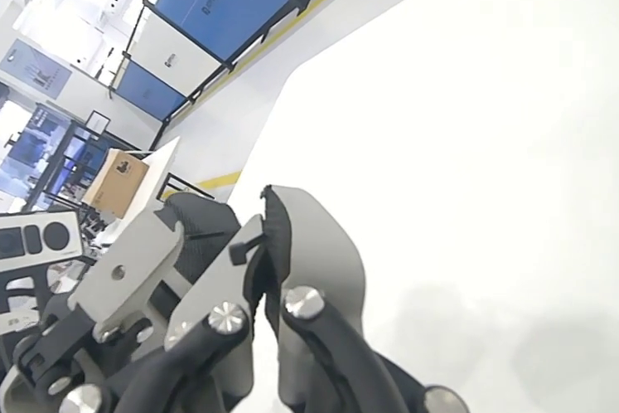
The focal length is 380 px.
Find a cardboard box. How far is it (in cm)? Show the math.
Pixel: (122, 174)
Edges: (101, 212), (132, 155)
Apparent size = sqrt((132 - 101)**2 + (212 - 155)**2) = 65 px
Physical size ~ 29.6 cm
Depth = focal length * physical size / apparent size = 380 * 29.6 / 65 = 173.0 cm
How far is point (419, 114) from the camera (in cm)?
34.5
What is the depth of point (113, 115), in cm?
513.2
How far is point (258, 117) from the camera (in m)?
2.543
